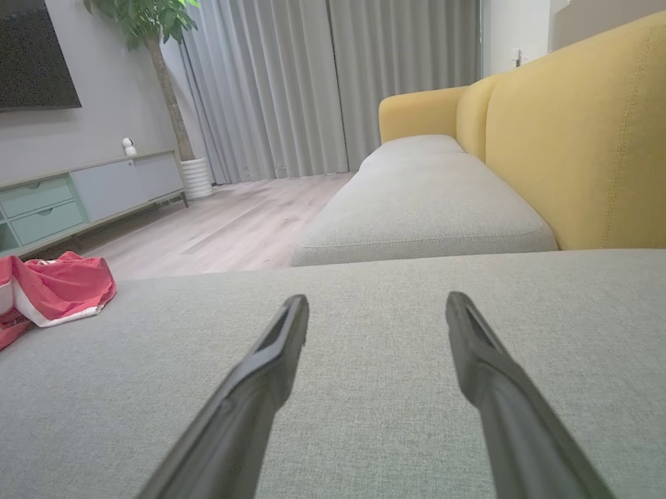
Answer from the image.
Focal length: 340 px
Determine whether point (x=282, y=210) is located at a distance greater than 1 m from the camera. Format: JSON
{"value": true}
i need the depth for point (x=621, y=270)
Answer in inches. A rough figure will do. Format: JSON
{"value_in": 14}
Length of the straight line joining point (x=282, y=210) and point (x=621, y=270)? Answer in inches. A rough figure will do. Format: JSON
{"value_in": 94}
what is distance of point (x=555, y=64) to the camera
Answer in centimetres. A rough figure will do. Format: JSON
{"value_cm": 74}
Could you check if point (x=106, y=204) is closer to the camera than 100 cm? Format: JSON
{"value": false}
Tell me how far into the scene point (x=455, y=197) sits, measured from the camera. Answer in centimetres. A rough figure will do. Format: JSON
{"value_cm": 81}
